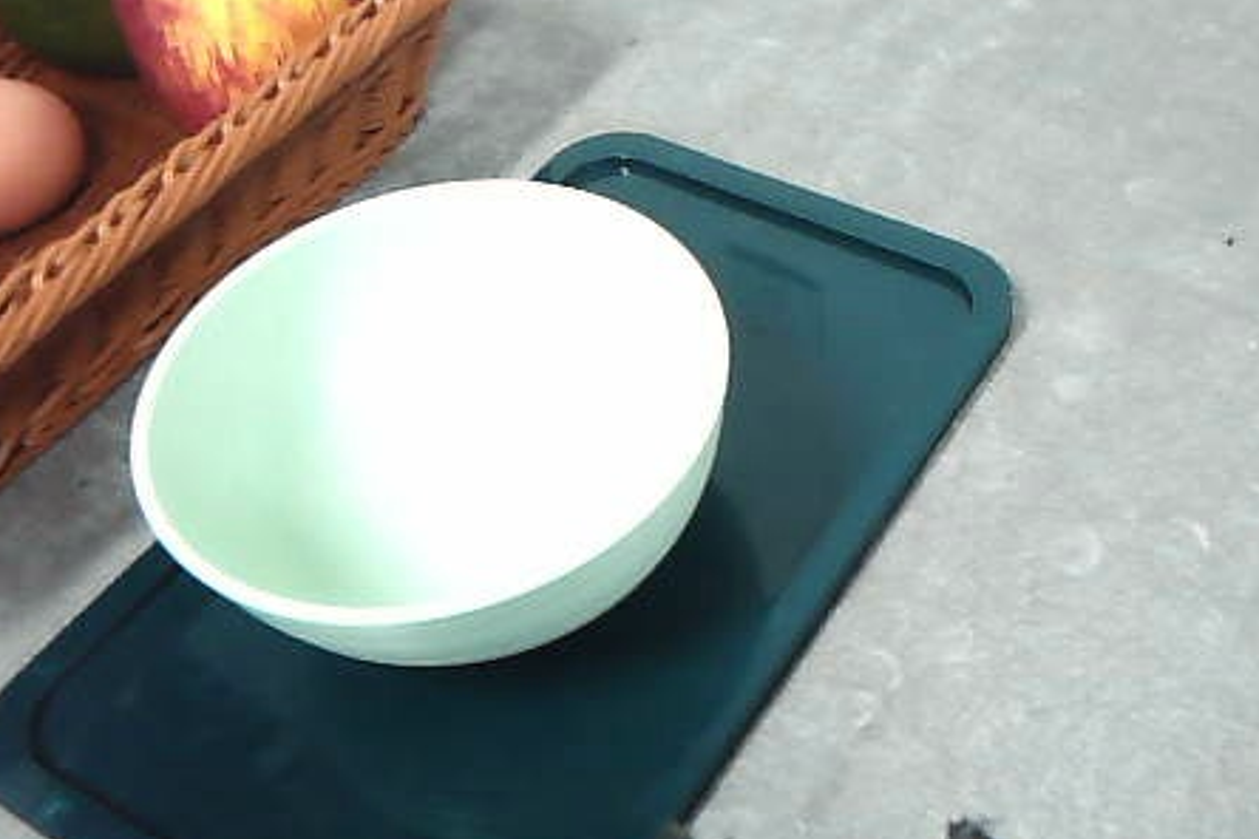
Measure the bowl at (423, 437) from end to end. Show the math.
True span ≈ 12.7 cm
Endpoints: (134, 420), (718, 420)
Apparent span = 718 - 134 = 584 px
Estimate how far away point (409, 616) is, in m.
0.258
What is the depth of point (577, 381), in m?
0.336
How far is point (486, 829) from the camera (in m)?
0.292
